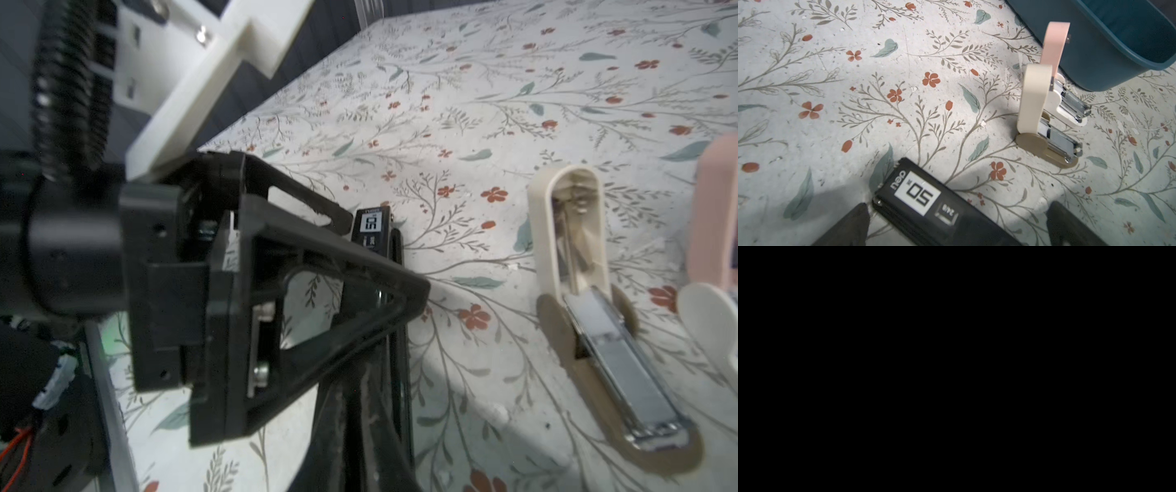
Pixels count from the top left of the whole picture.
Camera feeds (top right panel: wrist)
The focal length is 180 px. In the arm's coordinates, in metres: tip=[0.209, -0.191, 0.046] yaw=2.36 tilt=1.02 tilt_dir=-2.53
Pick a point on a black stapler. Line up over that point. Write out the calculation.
Black stapler: at (945, 223)
Going straight down, the gripper lands at: (956, 213)
Offset right in the image ≈ -0.007 m
Offset up in the image ≈ -0.004 m
Image right, in the arm's axes = (cos(yaw), sin(yaw)) = (cos(2.36), sin(2.36)) = (-0.710, 0.704)
Image up, in the arm's axes = (-sin(yaw), cos(yaw)) = (-0.704, -0.710)
Move = offset right × image right + offset up × image up = -0.007 × (-0.710, 0.704) + (-0.004) × (-0.704, -0.710) = (0.008, -0.002) m
Goal = tip + move = (0.209, -0.191) + (0.008, -0.002) = (0.217, -0.193) m
Length of the move = √(0.008² + (-0.002)²) = 0.008 m
Lined up before moving (within 0.02 m)? 0.008 < 0.02, so yes
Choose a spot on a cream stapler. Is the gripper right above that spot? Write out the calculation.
Cream stapler: at (1033, 98)
Going straight down, the gripper lands at: (956, 213)
Offset right in the image ≈ 0.046 m
Offset up in the image ≈ 0.061 m
Image right, in the arm's axes = (cos(yaw), sin(yaw)) = (cos(2.36), sin(2.36)) = (-0.710, 0.704)
Image up, in the arm's axes = (-sin(yaw), cos(yaw)) = (-0.704, -0.710)
Move = offset right × image right + offset up × image up = 0.046 × (-0.710, 0.704) + 0.061 × (-0.704, -0.710) = (-0.076, -0.011) m
Goal = tip + move = (0.209, -0.191) + (-0.076, -0.011) = (0.133, -0.202) m
Length of the move = √((-0.076)² + (-0.011)²) = 0.077 m
Lined up (within 0.02 m)? 0.077 ≥ 0.02, so no
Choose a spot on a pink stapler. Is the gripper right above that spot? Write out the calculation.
Pink stapler: at (1054, 42)
Going straight down, the gripper lands at: (956, 213)
Offset right in the image ≈ 0.075 m
Offset up in the image ≈ 0.112 m
Image right, in the arm's axes = (cos(yaw), sin(yaw)) = (cos(2.36), sin(2.36)) = (-0.710, 0.704)
Image up, in the arm's axes = (-sin(yaw), cos(yaw)) = (-0.704, -0.710)
Move = offset right × image right + offset up × image up = 0.075 × (-0.710, 0.704) + 0.112 × (-0.704, -0.710) = (-0.132, -0.027) m
Goal = tip + move = (0.209, -0.191) + (-0.132, -0.027) = (0.077, -0.218) m
Length of the move = √((-0.132)² + (-0.027)²) = 0.135 m
Lined up (within 0.02 m)? 0.135 ≥ 0.02, so no
